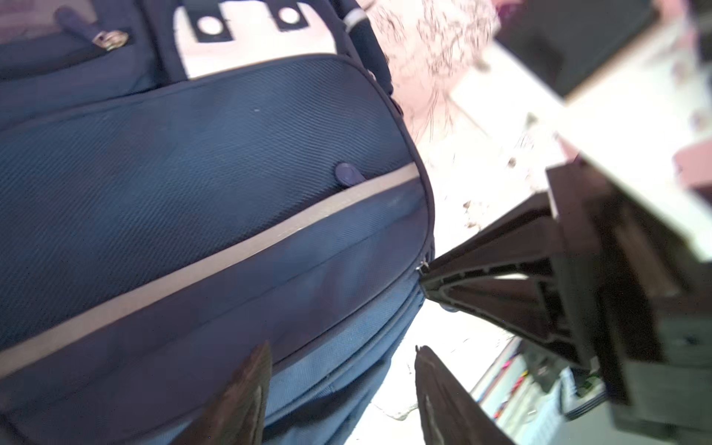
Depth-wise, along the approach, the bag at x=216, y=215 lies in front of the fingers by 7 cm.
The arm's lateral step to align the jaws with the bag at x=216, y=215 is 7 cm to the left.
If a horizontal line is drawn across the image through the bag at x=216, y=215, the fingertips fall below it.
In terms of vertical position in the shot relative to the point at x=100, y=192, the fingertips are further down.
